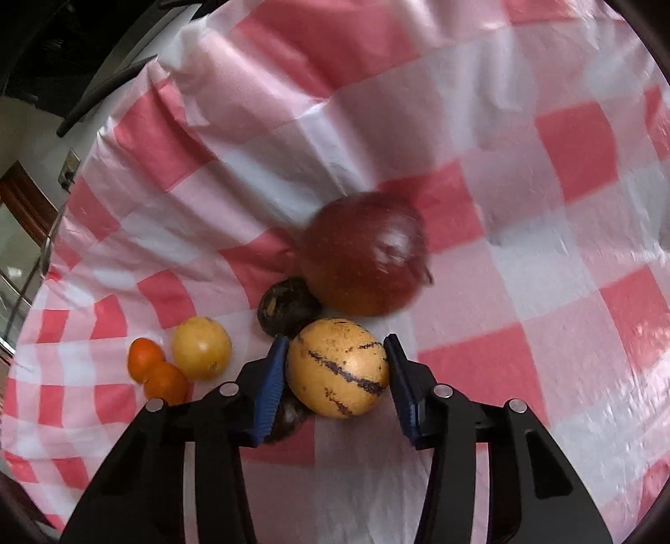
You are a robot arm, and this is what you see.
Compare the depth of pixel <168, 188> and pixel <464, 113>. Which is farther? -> Pixel <168, 188>, by depth.
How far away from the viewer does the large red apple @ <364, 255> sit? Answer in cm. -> I'd estimate 10.4 cm.
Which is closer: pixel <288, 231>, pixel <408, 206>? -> Pixel <408, 206>.
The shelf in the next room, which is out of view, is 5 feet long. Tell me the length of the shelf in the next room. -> 5 feet
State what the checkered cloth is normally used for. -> It is normally used to cover and protect a table.
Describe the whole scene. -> A black two-fingered gripper reaches over a red and white checkered covering, with its fingers on either side of a yellow, dark-striped round fruit. Around it are a large dark red fruit, dark wrinkled fruits, two small orange ones and a small yellow one. Part of a room is visible at the upper left.
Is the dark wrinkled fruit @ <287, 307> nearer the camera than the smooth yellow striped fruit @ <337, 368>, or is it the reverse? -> The smooth yellow striped fruit is nearer the lens.
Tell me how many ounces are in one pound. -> There are 16 ounces in one pound.
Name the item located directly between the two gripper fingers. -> A yellow round fruit with dark stripes
